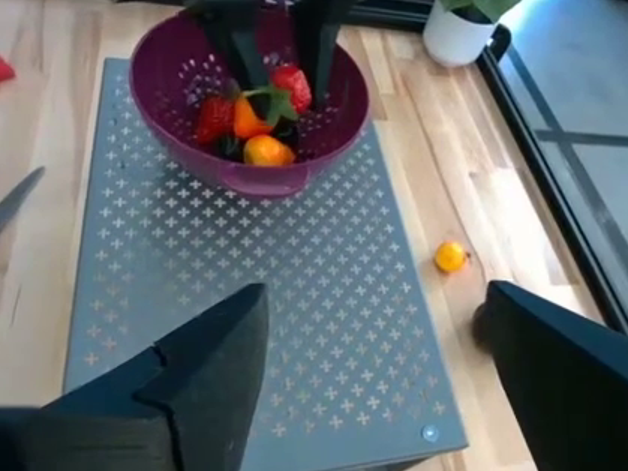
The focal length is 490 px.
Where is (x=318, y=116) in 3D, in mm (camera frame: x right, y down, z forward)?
(4, -89, 364)

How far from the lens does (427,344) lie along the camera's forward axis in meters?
0.31

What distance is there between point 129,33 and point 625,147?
2279 millimetres

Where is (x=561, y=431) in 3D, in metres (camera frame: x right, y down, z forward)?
(0.040, 0.031, 0.077)

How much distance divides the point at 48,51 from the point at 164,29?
1.109ft

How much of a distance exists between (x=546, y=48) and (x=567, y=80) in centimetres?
24.4

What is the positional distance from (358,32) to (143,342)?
1.965ft

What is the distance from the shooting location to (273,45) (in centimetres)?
36.5

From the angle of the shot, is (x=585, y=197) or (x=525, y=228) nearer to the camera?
(x=525, y=228)

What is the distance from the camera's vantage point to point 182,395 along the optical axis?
64 millimetres

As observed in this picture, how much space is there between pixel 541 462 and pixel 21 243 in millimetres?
466

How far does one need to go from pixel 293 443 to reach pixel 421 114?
0.50 m

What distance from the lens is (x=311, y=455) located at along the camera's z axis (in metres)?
0.26

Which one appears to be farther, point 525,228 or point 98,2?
point 98,2

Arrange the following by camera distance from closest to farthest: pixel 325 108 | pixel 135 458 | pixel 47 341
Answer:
pixel 135 458
pixel 325 108
pixel 47 341

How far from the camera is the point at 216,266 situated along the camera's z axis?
316mm

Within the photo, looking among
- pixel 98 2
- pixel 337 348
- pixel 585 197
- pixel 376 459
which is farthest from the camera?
pixel 585 197

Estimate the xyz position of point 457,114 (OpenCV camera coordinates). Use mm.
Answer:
(201, -168, 667)

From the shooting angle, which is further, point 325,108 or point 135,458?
point 325,108

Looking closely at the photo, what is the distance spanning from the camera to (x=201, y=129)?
0.34 m

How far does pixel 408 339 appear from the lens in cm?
31.2

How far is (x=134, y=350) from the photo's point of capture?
278 mm

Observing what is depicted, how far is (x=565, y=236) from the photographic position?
1.888ft
